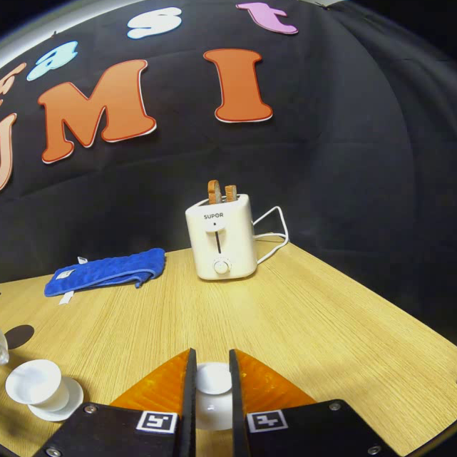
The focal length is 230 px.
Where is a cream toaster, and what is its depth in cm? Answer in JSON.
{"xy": [222, 236], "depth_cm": 41.3}
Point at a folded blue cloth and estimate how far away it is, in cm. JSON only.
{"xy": [108, 271], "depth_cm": 53.9}
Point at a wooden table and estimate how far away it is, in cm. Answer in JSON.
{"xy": [321, 331], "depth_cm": 24.1}
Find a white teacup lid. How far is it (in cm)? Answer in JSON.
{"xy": [213, 385], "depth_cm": 11.2}
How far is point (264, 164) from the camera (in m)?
0.586
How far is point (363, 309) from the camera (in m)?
0.256
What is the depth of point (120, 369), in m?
0.233
